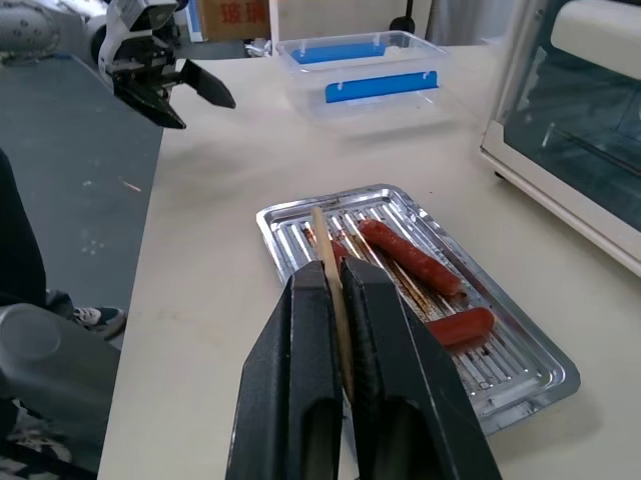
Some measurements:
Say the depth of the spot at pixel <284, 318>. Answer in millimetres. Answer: Looks like 70 mm.
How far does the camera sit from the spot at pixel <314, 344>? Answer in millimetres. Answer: The spot at pixel <314, 344> sits about 64 mm away.
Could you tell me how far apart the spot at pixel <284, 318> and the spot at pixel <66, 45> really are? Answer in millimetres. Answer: 429 mm or so.
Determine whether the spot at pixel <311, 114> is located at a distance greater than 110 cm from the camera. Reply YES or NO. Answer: NO
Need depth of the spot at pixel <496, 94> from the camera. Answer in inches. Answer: About 14.4 in.
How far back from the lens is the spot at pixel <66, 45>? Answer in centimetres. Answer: Roughly 36.9 cm from the viewpoint.
